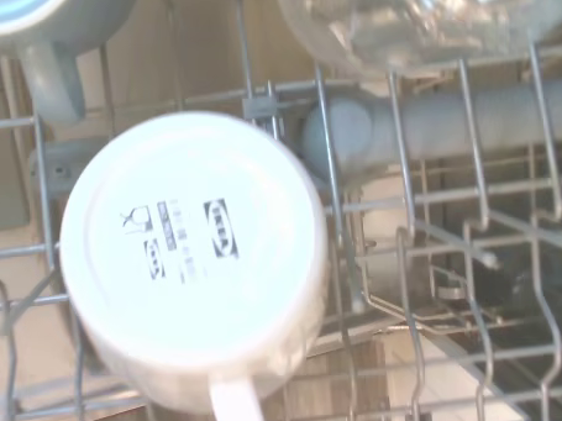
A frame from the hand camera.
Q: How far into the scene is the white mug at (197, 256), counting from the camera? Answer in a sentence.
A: The white mug at (197, 256) has a depth from the camera of 9.2in.
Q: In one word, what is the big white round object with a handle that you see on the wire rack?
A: Mug
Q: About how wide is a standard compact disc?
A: A standard compact disc is about 12 centimetres across.
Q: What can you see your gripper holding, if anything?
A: Nothing that can be seen
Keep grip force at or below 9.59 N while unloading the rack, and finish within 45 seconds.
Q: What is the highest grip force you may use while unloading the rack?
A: You may use a grip force of up to 9.59 N.
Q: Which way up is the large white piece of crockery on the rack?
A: It is upside down, with its base facing up.
